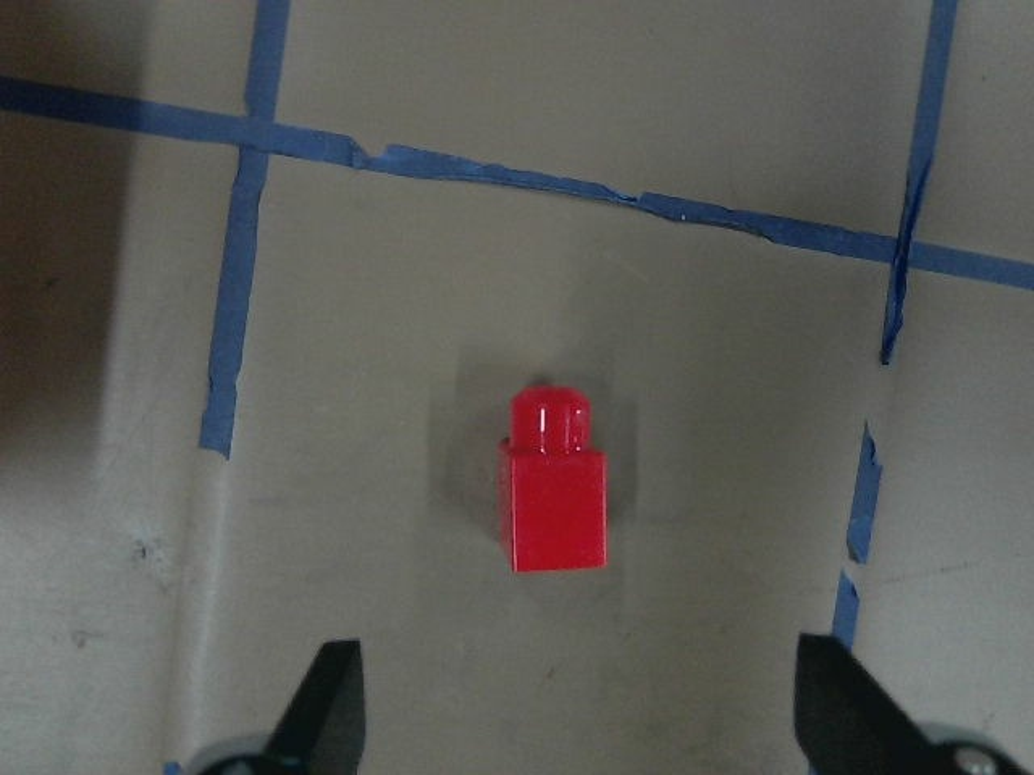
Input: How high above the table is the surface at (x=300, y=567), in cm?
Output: around 0.0 centimeters
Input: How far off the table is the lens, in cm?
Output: around 25.9 centimeters
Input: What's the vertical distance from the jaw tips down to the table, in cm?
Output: around 10.8 centimeters
